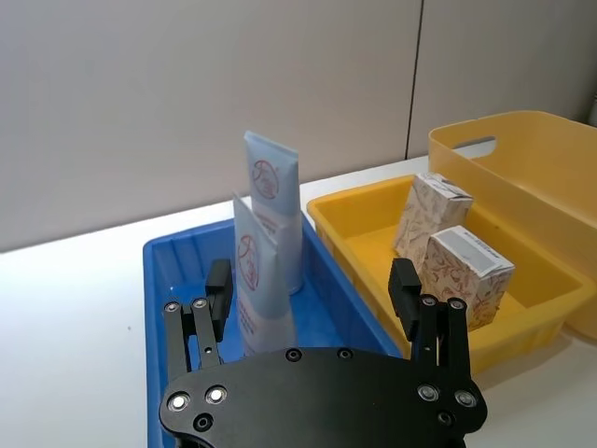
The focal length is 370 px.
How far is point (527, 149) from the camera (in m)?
0.514
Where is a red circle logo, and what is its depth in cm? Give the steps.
Position in the image: (264, 173)
Edges: (259, 161), (271, 198)
Size in pixels = √((271 − 259)² + (198 − 161)²) = 39 px
True size ≈ 3.4 cm
Depth = focal length × true size / size in pixels = 370 × 3.4 / 39 = 32.3 cm
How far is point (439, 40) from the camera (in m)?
0.548
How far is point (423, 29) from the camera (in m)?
0.526
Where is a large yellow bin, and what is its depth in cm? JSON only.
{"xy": [535, 181], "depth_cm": 51.6}
